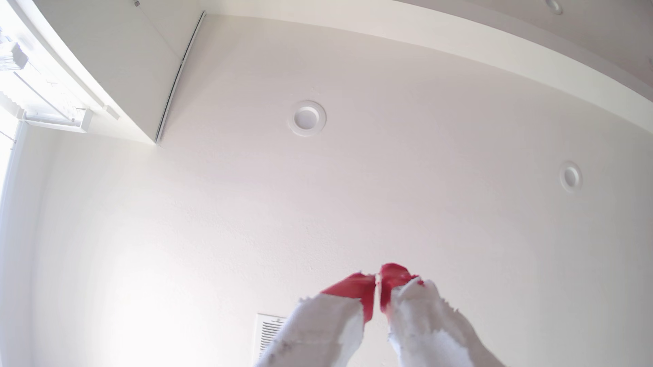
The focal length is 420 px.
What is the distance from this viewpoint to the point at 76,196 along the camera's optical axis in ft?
5.279

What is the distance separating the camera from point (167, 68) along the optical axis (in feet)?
5.351

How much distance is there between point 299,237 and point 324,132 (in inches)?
17.64

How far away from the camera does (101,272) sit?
154.5cm

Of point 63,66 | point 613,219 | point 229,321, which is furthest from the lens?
point 613,219

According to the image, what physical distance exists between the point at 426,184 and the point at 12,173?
1973mm

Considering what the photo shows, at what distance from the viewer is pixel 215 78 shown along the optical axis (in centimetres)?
176.1

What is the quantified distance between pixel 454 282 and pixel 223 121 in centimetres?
117.5

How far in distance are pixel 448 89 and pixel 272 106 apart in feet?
2.578

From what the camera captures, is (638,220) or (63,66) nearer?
(63,66)

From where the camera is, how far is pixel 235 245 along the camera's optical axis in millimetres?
1610

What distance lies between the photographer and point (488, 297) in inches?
63.82

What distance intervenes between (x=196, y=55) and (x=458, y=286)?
5.128ft

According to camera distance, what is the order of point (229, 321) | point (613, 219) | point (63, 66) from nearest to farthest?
point (63, 66)
point (229, 321)
point (613, 219)

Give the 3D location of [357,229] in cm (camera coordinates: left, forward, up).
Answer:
(-5.6, 165.1, -14.7)

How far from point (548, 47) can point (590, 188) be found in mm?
736

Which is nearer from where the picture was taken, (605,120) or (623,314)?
(623,314)

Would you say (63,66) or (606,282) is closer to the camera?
(63,66)

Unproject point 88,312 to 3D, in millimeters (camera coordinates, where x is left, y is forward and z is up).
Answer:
(1162, 1499, -551)

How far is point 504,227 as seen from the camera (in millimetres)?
1692

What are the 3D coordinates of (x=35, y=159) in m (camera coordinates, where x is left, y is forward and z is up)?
(1.561, 1.541, 0.166)

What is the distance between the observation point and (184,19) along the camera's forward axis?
5.405 feet

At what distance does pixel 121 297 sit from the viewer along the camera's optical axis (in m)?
1.529
